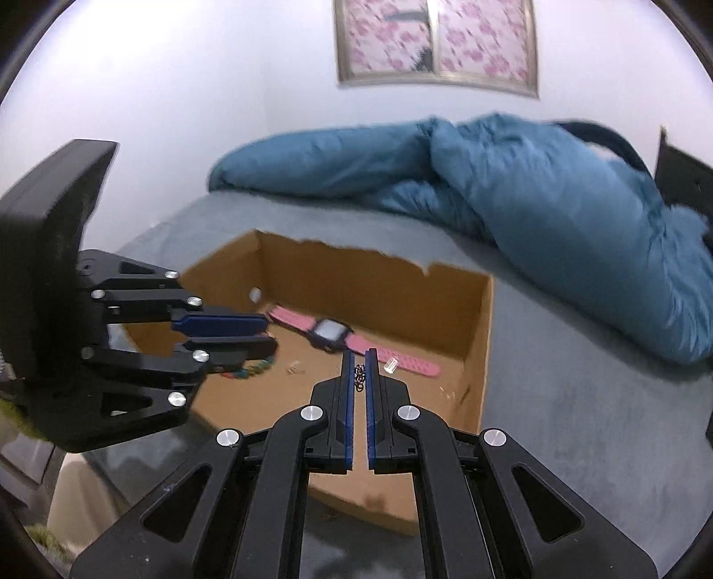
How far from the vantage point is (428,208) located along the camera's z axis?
595 mm

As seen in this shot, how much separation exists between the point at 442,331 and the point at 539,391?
139 millimetres

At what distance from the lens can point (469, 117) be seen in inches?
53.98

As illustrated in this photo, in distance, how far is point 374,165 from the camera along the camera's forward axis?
0.611 metres

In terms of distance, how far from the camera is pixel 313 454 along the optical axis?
65mm

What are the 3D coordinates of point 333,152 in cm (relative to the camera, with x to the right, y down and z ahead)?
(-7.7, -35.1, 62.1)

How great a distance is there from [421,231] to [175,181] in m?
1.455

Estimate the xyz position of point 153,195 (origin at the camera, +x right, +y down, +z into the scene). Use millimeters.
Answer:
(-1150, -534, 1098)

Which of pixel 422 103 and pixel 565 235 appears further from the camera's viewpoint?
pixel 422 103

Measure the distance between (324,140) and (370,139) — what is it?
0.441 ft

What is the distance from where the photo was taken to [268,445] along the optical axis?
0.063 meters

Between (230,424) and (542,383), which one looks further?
(542,383)

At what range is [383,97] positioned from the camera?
1.473 meters

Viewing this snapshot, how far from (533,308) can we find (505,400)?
17.9 cm

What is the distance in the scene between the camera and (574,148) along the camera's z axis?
296mm

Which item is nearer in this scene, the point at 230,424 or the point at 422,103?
the point at 230,424

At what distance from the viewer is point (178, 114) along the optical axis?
1.035 meters
